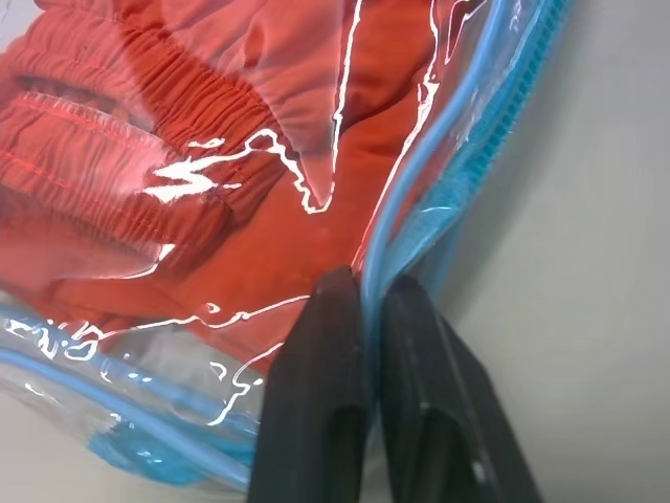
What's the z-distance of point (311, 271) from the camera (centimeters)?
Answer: ~11.0 cm
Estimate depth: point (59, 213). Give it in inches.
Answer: ~5.4 in
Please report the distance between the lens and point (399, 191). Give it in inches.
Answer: ~3.4 in
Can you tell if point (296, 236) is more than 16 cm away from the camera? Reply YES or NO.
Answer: NO
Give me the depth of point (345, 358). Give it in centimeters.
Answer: ~6.4 cm
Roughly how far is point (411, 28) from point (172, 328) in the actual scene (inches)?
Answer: ~4.4 in
